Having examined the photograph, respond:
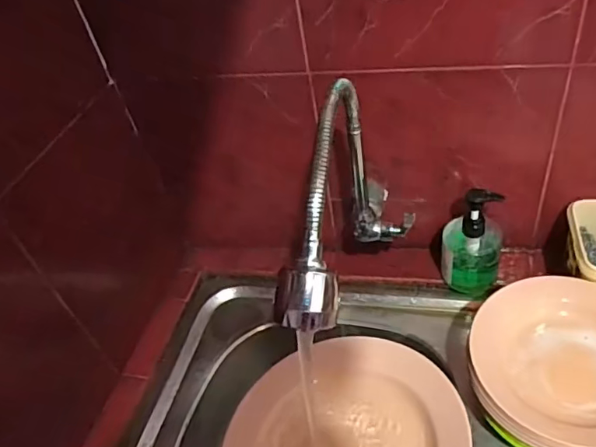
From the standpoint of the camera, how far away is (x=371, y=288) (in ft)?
2.478

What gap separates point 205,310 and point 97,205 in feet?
0.700

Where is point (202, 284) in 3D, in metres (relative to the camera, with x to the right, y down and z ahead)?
(-0.143, 0.094, 0.809)

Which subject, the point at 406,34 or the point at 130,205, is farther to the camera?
the point at 130,205

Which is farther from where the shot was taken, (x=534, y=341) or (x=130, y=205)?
(x=130, y=205)

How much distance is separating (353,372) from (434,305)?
0.248 meters

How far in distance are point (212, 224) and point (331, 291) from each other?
0.438 meters

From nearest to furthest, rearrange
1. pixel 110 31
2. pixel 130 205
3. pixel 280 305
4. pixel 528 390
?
pixel 280 305, pixel 528 390, pixel 110 31, pixel 130 205

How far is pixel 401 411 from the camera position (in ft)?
1.582

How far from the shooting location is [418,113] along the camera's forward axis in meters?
0.624

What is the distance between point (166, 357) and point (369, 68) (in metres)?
0.466

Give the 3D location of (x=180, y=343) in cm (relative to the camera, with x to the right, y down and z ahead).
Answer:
(-16.3, 17.0, 74.3)

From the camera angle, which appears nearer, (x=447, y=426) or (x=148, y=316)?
(x=447, y=426)

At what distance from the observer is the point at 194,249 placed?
2.638 feet

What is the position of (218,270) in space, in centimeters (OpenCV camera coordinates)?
(-12.1, 7.3, 82.0)

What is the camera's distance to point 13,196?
54.9 centimetres

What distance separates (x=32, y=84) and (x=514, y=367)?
59.2 centimetres

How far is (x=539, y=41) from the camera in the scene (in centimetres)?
53.4

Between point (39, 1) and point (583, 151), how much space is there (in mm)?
624

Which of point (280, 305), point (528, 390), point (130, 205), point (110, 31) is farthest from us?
point (130, 205)

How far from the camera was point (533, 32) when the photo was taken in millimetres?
529

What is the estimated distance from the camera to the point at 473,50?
1.816 ft

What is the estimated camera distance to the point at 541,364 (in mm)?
556
